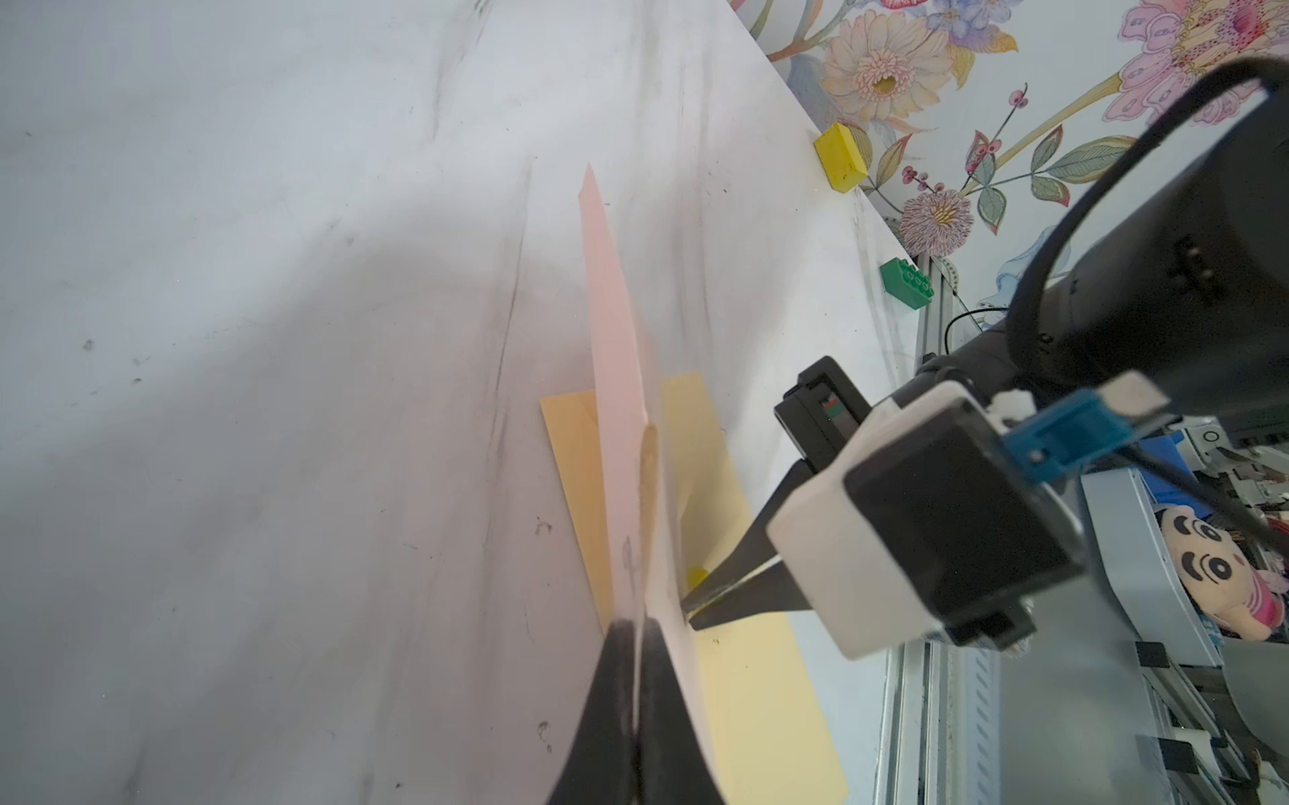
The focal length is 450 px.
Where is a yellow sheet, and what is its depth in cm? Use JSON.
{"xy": [776, 756], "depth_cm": 21.5}
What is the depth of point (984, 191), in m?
0.562
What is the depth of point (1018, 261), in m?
0.590
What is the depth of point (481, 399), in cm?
18.9
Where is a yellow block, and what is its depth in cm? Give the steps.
Location: (839, 152)
Edge pixels: (828, 128), (853, 187)
Size in pixels = sqrt((853 - 828)^2 + (187 - 128)^2) = 64 px
Physical size ≈ 6.7 cm
Depth = focal length * physical size / size in pixels = 450 * 6.7 / 64 = 47.1 cm
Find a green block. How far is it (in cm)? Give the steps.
Location: (906, 283)
Edge pixels: (882, 266), (931, 300)
Size in pixels = sqrt((931 - 882)^2 + (300 - 266)^2) = 60 px
Physical size ≈ 6.7 cm
Depth = focal length * physical size / size in pixels = 450 * 6.7 / 60 = 50.2 cm
